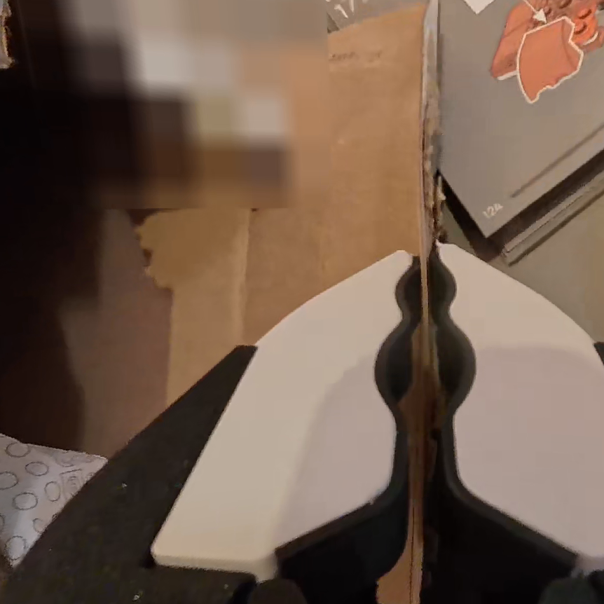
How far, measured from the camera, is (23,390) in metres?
0.247

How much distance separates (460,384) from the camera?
9.2 centimetres

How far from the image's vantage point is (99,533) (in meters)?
0.073

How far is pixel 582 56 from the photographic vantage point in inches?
5.31

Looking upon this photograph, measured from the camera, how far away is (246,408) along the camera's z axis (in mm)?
87
